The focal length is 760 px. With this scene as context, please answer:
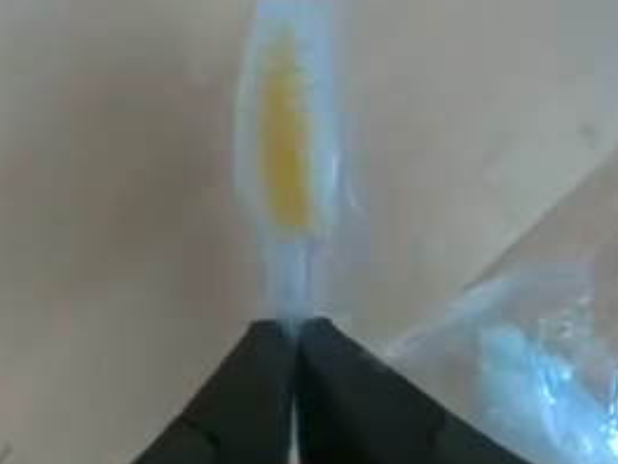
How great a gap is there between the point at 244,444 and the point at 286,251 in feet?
0.180

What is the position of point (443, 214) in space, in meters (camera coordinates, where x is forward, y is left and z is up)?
(0.128, -0.022, 0.003)

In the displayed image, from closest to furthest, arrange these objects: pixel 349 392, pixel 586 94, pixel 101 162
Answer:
1. pixel 349 392
2. pixel 101 162
3. pixel 586 94

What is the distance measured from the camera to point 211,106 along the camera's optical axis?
11.3cm

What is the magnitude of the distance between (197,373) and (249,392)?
0.044 m

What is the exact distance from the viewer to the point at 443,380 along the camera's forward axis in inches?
5.31

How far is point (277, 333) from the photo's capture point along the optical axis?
0.333 ft

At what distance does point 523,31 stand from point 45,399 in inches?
3.76

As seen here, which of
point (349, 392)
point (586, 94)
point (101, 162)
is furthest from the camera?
point (586, 94)

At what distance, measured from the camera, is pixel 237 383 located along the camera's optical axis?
8.3cm

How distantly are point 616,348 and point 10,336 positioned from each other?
106 millimetres

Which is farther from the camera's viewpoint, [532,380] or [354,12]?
[532,380]

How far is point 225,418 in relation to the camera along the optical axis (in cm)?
7.4

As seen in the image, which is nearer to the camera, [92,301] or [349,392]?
[349,392]

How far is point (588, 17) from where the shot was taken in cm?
12.7

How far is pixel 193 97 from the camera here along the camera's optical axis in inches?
4.39

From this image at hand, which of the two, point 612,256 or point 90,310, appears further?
point 612,256

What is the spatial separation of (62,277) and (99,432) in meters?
0.027

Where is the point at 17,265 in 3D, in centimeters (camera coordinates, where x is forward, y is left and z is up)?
(11.0, 4.4, -0.5)

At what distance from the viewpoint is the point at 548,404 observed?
0.142m

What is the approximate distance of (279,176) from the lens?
0.118 m

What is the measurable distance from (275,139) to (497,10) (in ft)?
0.134

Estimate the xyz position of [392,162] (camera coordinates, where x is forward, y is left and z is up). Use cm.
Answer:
(12.3, -1.3, 1.1)
